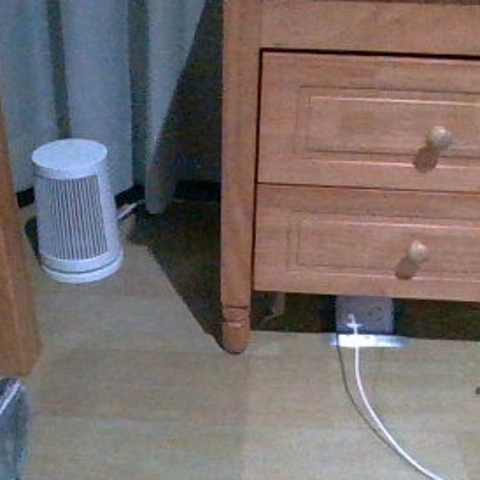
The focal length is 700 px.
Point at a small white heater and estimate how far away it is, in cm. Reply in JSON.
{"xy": [74, 207], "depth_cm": 101.9}
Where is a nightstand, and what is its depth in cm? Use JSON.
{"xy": [438, 130], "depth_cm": 73.8}
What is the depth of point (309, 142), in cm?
75.7
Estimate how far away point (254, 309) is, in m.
1.020
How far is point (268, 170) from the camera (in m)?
0.777
